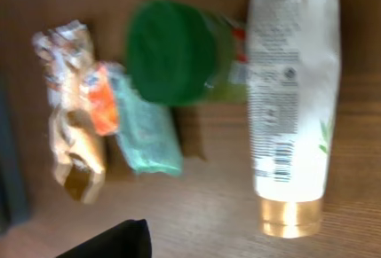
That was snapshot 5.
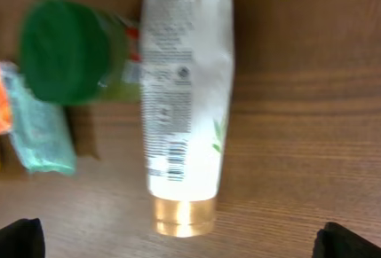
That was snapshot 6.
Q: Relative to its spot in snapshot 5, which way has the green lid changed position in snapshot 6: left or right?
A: left
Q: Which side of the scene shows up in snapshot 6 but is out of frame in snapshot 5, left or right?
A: right
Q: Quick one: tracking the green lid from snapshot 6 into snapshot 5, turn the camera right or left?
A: right
